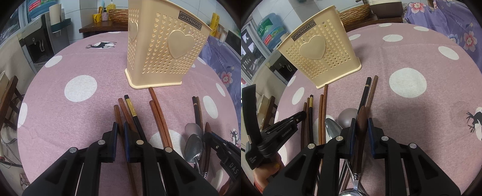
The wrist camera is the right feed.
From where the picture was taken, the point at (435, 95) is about 0.117 metres away.
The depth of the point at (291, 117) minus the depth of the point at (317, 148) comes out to 0.088 metres.
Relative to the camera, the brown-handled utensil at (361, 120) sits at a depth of 0.112 metres.
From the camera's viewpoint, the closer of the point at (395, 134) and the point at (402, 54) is the point at (395, 134).
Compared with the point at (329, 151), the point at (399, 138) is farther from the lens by 0.049 metres.
